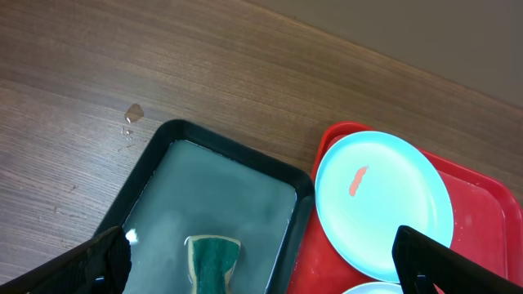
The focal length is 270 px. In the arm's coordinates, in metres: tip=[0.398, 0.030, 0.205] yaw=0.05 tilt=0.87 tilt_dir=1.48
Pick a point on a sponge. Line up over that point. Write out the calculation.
Sponge: pixel (212, 260)
Where the gripper would land: (227, 252)
Error right in the picture ≈ -0.014 m
Error up in the picture ≈ -0.008 m
Picture right, in the arm's axes = (cos(yaw), sin(yaw)) = (cos(0.05), sin(0.05)) = (0.999, 0.050)
Picture up, in the arm's axes = (-sin(yaw), cos(yaw)) = (-0.050, 0.999)
Move = error right * picture right + error up * picture up = -0.014 * (0.999, 0.050) + (-0.008) * (-0.050, 0.999) = (-0.014, -0.009) m
Target = tip + move = (0.398, 0.030) + (-0.014, -0.009) = (0.384, 0.021) m
Distance to move = sqrt((-0.014)^2 + (-0.009)^2) = 0.017 m
Already lined up (within 0.02 m)? 0.017 < 0.02, so yes
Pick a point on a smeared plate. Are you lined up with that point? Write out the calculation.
Smeared plate: pixel (392, 204)
Where the gripper would land: (227, 252)
Error right in the picture ≈ 0.212 m
Error up in the picture ≈ 0.061 m
Picture right, in the arm's axes = (cos(yaw), sin(yaw)) = (cos(0.05), sin(0.05)) = (0.999, 0.050)
Picture up, in the arm's axes = (-sin(yaw), cos(yaw)) = (-0.050, 0.999)
Move = error right * picture right + error up * picture up = 0.212 * (0.999, 0.050) + 0.061 * (-0.050, 0.999) = (0.209, 0.072) m
Target = tip + move = (0.398, 0.030) + (0.209, 0.072) = (0.607, 0.102) m
Distance to move = sqrt(0.209^2 + 0.072^2) = 0.221 m
Lined up (within 0.02 m)? 0.221 >= 0.02, so no
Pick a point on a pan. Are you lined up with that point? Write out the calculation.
Pan: pixel (229, 145)
Where the gripper would land: (227, 252)
Error right in the picture ≈ -0.005 m
Error up in the picture ≈ 0.116 m
Picture right, in the arm's axes = (cos(yaw), sin(yaw)) = (cos(0.05), sin(0.05)) = (0.999, 0.050)
Picture up, in the arm's axes = (-sin(yaw), cos(yaw)) = (-0.050, 0.999)
Move = error right * picture right + error up * picture up = -0.005 * (0.999, 0.050) + 0.116 * (-0.050, 0.999) = (-0.011, 0.116) m
Target = tip + move = (0.398, 0.030) + (-0.011, 0.116) = (0.387, 0.146) m
Distance to move = sqrt((-0.011)^2 + 0.116^2) = 0.117 m
Lined up (within 0.02 m)? 0.117 >= 0.02, so no
